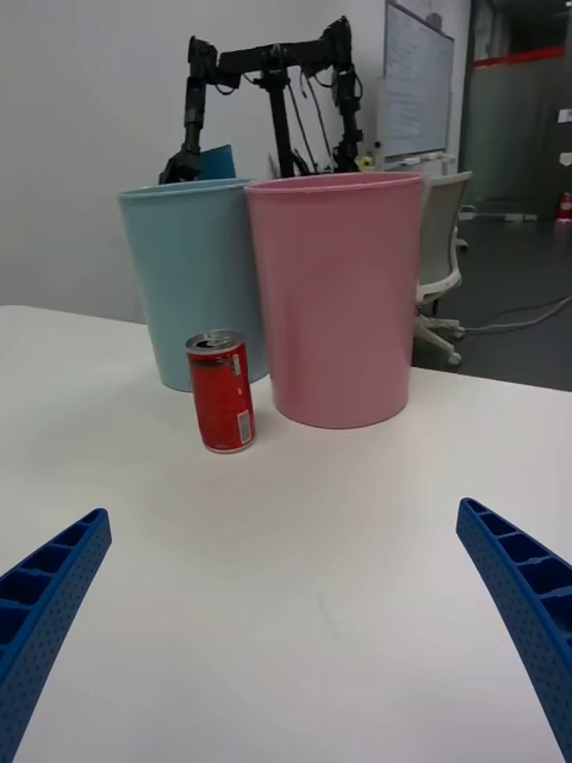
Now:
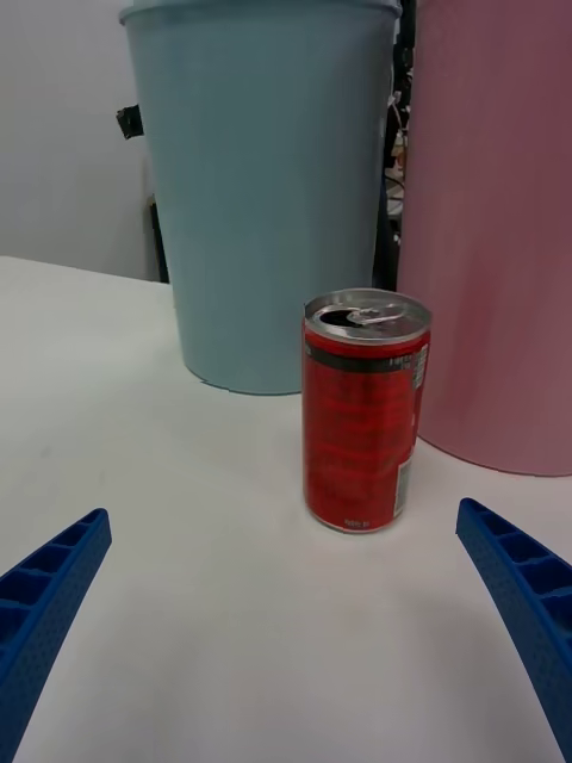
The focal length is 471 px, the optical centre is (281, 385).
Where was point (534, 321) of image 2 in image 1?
[306, 342]
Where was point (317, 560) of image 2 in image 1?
[201, 464]
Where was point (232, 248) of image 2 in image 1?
[174, 309]
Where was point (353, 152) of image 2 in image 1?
[234, 256]
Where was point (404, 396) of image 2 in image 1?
[229, 378]
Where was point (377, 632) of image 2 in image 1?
[217, 487]
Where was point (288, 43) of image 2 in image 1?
[189, 212]
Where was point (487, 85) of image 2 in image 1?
[265, 237]
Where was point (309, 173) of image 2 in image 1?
[209, 269]
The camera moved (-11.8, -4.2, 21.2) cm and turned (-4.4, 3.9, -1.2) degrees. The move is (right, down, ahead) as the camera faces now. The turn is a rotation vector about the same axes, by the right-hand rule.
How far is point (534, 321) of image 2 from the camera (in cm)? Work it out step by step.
In image 1: (306, 342)
Lens distortion: small
Corrected for the turn = (306, 342) rotated by (4.4, -3.9, 1.2) degrees = (275, 305)
Disparity in x = 275 - 534 = -259 px
Pixels from centre = 275 - 281 = -6 px
Depth = (focal length * move right - pixels from centre * move ahead) / disparity = (471 * (-11.8) - (-6) * 21.2) / (-259) = (-5557.8 - (-127.2)) / (-259) = -5430.6 / (-259) = 21.0 cm
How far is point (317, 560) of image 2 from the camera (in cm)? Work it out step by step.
In image 1: (201, 464)
Lens distortion: small
Corrected for the turn = (201, 464) rotated by (4.4, -3.9, 1.2) degrees = (167, 426)
Disparity in x = 167 - 317 = -150 px
Pixels from centre = 167 - 281 = -114 px
Depth = (focal length * move right - pixels from centre * move ahead) / disparity = (471 * (-11.8) - (-114) * 21.2) / (-150) = (-5557.8 - (-2416.8)) / (-150) = -3141 / (-150) = 20.9 cm
